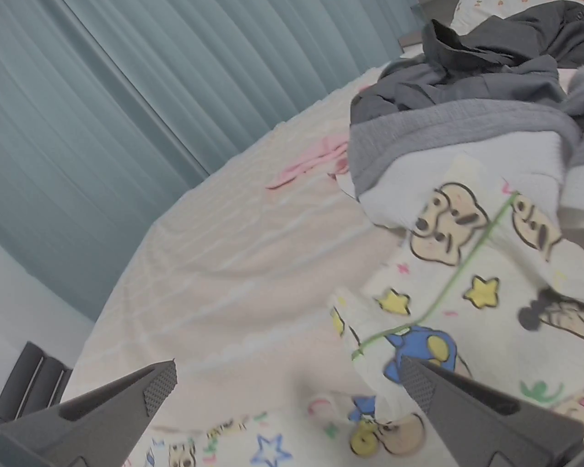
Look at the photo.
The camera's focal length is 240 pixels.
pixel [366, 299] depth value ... 6 inches
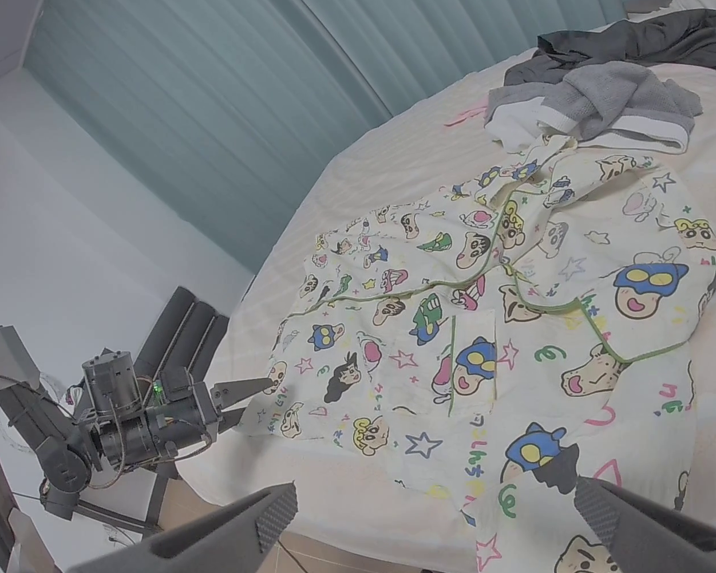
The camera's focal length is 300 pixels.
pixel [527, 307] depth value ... 8 inches
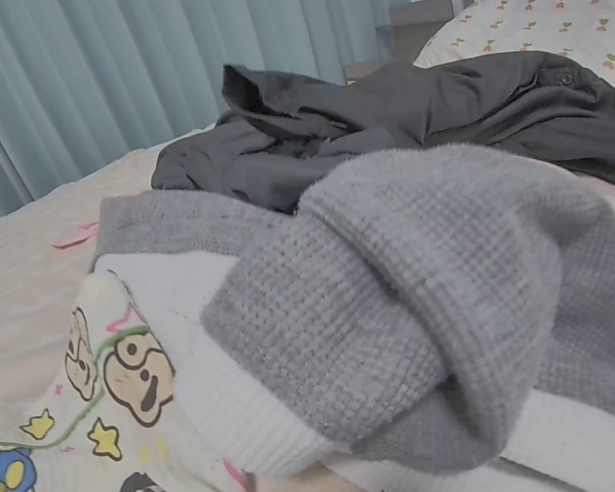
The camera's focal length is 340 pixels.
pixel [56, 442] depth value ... 5 inches
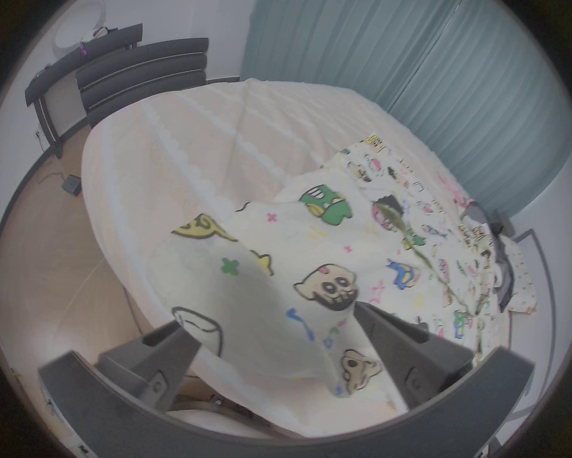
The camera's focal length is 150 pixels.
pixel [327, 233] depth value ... 5 inches
